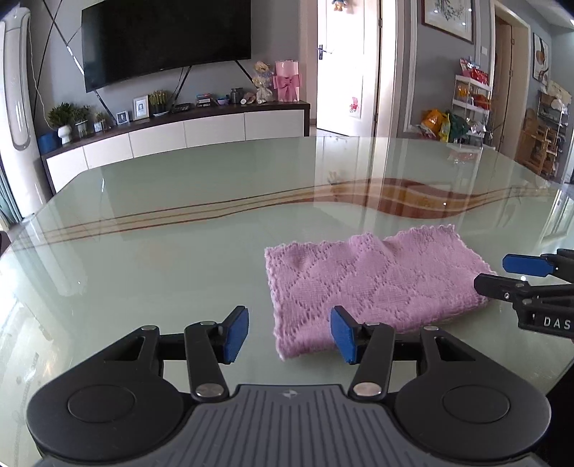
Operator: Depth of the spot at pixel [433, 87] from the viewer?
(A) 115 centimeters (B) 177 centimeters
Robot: B
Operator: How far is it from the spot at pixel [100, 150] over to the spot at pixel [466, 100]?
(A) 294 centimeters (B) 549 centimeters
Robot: A
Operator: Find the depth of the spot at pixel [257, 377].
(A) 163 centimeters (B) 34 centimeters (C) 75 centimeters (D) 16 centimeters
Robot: D
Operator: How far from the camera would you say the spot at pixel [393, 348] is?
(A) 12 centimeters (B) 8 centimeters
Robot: B
